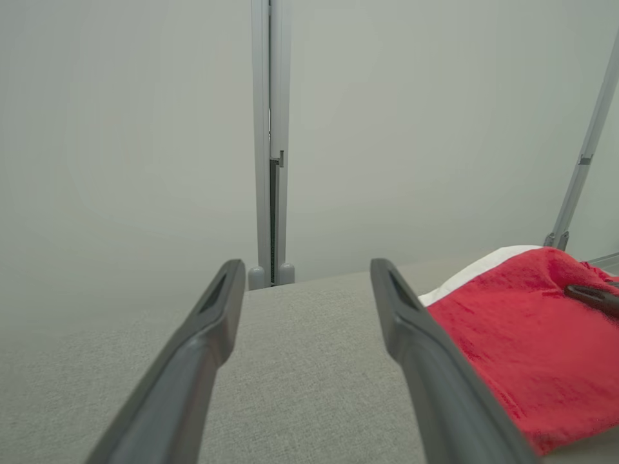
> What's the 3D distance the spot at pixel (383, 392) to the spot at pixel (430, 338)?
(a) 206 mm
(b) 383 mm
a
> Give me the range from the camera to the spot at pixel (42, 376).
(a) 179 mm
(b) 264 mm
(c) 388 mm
b
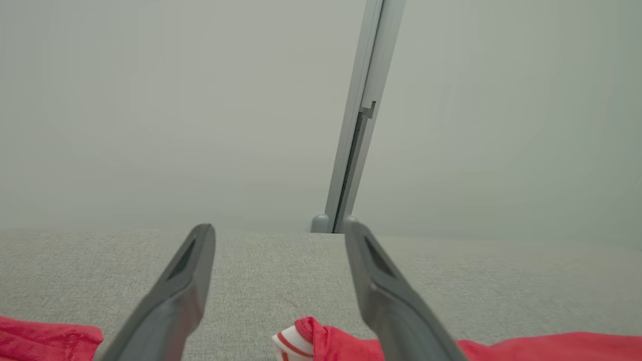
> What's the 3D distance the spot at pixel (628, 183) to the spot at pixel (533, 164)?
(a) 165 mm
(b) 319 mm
b
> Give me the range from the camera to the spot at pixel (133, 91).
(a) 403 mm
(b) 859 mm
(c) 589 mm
c
